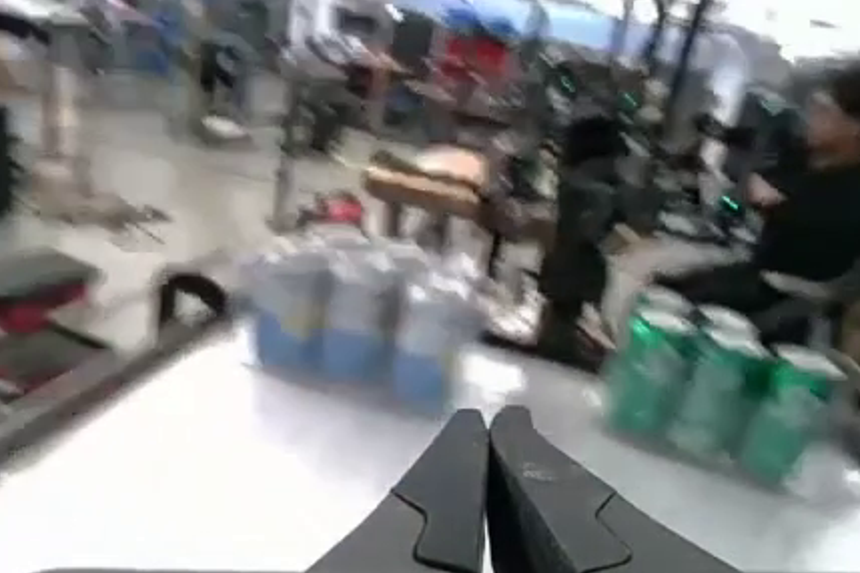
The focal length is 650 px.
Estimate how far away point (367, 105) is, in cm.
475.0
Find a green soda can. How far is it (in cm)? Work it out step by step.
Position in the image: (650, 367)
Edge pixels: (626, 433), (670, 312)
Size in pixels = √((670 − 626)² + (433 − 312)²) = 129 px
True size ≈ 12.9 cm
Depth = focal length × true size / size in pixels = 650 × 12.9 / 129 = 65.0 cm
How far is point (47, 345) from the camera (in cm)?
212.3
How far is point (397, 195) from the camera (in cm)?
189.7
